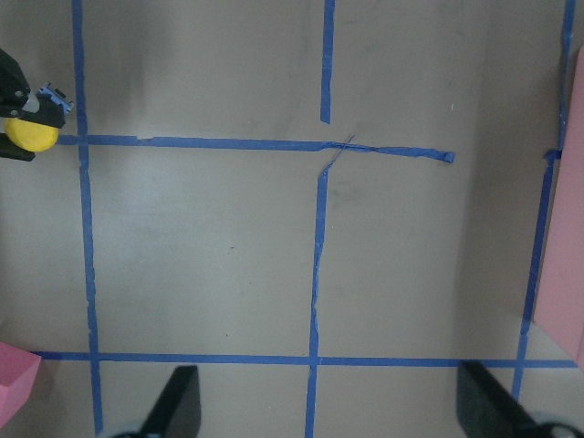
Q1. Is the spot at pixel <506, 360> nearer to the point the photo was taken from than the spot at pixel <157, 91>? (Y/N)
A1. N

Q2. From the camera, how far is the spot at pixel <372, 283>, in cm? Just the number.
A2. 46.6

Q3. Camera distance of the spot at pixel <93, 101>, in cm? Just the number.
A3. 42.0

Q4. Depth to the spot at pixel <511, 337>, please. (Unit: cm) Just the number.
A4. 48.4

